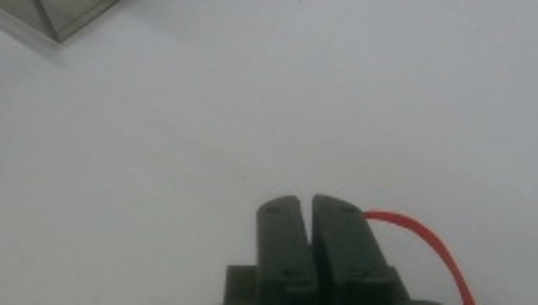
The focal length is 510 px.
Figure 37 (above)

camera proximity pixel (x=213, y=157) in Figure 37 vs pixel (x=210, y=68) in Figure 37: Pixel (x=213, y=157) in Figure 37
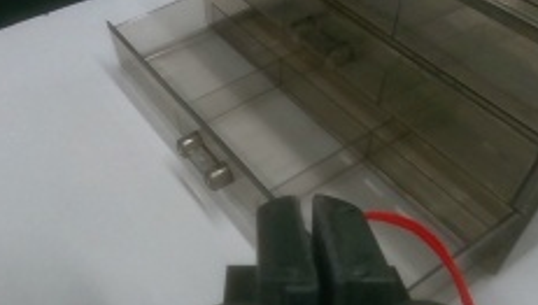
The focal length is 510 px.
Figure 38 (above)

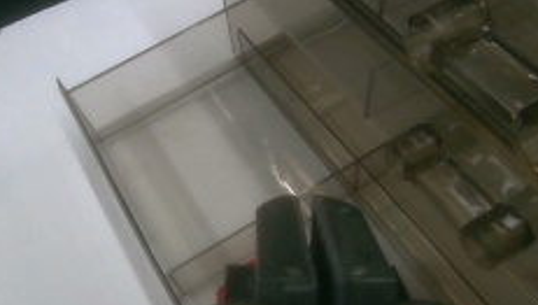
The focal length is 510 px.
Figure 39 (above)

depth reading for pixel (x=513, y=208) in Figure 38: 190 mm
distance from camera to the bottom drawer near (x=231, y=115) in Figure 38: 283 mm
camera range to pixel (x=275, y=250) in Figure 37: 84 mm
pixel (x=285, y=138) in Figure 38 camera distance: 270 mm
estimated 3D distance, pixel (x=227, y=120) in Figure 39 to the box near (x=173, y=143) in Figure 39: 22 mm
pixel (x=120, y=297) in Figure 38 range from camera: 209 mm
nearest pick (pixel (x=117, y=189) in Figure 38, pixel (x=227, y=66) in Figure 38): Pixel (x=117, y=189) in Figure 38
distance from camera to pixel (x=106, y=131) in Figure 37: 226 mm
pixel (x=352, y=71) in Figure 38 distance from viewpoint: 237 mm
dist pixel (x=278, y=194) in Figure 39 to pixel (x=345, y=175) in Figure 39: 24 mm
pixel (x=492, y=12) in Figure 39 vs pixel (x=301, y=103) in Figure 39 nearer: Pixel (x=492, y=12) in Figure 39
